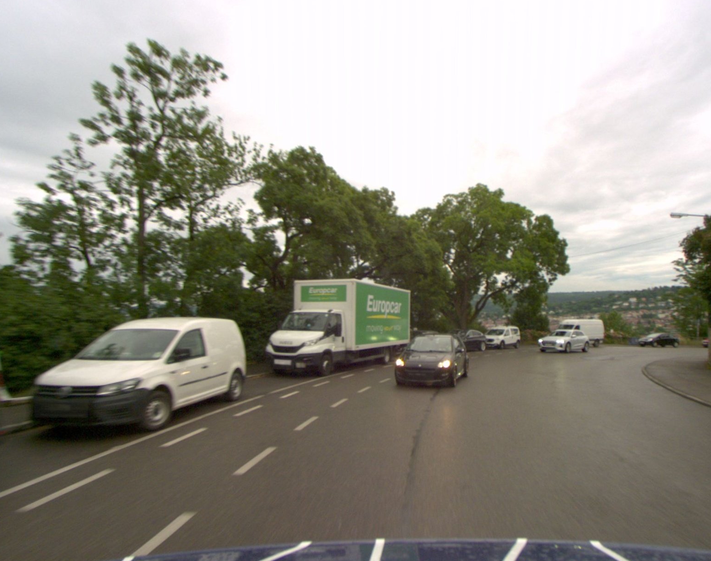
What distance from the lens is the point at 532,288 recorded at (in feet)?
119

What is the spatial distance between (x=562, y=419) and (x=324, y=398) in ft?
17.5

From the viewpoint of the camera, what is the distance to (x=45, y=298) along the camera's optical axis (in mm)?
11128

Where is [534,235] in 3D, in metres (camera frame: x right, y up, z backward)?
(14.16, 3.46, -32.53)

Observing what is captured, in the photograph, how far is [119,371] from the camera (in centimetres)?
654

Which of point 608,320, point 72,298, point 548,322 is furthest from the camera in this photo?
point 608,320

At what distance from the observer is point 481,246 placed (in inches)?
1369

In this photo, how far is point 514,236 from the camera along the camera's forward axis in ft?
115

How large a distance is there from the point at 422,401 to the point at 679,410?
6.45 metres

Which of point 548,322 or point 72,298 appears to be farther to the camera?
point 548,322

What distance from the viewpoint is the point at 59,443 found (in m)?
6.28

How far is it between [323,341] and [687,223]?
75.1 feet

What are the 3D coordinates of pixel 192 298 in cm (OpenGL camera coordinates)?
(-536, -66, -1435)

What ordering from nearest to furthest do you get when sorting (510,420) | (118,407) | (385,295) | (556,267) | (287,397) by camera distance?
(118,407), (510,420), (287,397), (385,295), (556,267)

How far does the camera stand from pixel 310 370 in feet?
44.2

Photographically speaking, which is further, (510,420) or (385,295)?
(385,295)

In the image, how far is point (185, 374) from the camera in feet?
23.8

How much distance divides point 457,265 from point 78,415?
36633mm

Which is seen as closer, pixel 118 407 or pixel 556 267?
pixel 118 407

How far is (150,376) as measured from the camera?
655 cm

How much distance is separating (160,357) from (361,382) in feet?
21.0

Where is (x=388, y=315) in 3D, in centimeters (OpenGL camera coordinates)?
(147, -150, -1760)

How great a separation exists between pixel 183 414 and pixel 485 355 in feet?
82.9
